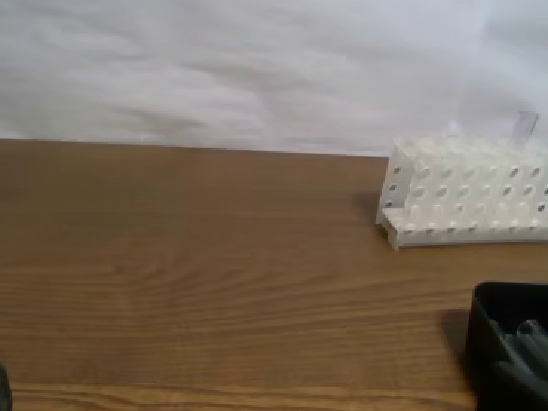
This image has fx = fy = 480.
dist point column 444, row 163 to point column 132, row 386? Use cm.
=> approx. 31.1 cm
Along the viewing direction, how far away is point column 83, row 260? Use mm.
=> approx. 408 mm
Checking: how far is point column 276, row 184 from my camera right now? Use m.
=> approx. 0.558 m
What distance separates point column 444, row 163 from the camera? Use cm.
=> approx. 42.9 cm
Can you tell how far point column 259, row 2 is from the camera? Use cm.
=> approx. 54.9 cm
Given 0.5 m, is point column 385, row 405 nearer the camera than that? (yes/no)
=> yes
